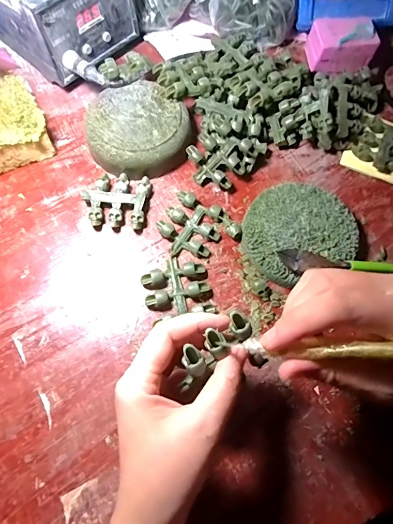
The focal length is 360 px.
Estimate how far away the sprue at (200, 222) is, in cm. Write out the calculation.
Endpoints: (156, 226), (240, 227)
True size ~ 8.0 cm
Apparent size = sqrt((240 - 156)**2 + (227 - 226)**2) = 84 px
Distance from the camera = focal length * true size / apparent size = 360 * 8.0 / 84 = 34.3 cm
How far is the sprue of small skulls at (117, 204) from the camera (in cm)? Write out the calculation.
Endpoints: (80, 195), (151, 195)
True size ~ 6.9 cm
Apparent size = 151 - 80 = 71 px
Distance from the camera = focal length * true size / apparent size = 360 * 6.9 / 71 = 35.0 cm
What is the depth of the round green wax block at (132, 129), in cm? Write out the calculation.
Endpoints: (85, 129), (193, 129)
True size ~ 11.1 cm
Apparent size = 193 - 85 = 108 px
Distance from the camera = focal length * true size / apparent size = 360 * 11.1 / 108 = 37.0 cm
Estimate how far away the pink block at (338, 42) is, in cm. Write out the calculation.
Endpoints: (305, 45), (379, 45)
True size ~ 8.6 cm
Apparent size = 379 - 305 = 74 px
Distance from the camera = focal length * true size / apparent size = 360 * 8.6 / 74 = 41.8 cm
